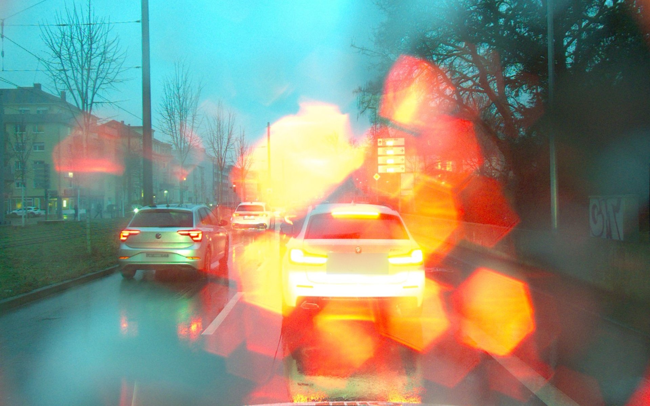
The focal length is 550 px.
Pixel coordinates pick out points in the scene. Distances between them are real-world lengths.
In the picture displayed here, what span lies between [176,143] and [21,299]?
16863mm

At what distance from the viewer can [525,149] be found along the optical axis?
1493cm

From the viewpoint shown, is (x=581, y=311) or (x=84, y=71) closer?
(x=581, y=311)

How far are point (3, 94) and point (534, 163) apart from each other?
28.3 m

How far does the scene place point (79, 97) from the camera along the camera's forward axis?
46.2ft

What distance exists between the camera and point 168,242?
10236 mm

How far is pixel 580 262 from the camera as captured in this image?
987 centimetres

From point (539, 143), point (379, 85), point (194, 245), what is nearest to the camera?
point (194, 245)

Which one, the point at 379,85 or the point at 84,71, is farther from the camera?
the point at 379,85

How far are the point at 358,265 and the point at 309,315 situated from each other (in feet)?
2.56

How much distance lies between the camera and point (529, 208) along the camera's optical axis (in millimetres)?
16585

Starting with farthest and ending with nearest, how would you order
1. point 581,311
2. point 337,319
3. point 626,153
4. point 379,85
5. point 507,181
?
point 379,85 → point 507,181 → point 626,153 → point 581,311 → point 337,319

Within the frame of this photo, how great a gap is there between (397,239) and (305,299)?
1260 millimetres

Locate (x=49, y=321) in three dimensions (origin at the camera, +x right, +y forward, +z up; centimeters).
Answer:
(-366, 714, -151)

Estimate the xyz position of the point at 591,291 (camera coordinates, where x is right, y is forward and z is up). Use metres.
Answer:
(4.45, 9.31, -1.49)

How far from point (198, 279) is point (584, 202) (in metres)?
9.76

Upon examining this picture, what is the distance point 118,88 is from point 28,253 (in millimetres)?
5556

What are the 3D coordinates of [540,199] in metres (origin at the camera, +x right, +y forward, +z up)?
(5.84, 15.21, 0.02)

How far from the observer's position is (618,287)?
860 centimetres

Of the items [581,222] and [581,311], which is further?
[581,222]

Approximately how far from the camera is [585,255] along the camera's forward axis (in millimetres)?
9667

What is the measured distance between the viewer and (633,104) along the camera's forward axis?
838 centimetres

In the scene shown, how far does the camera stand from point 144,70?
1892 cm
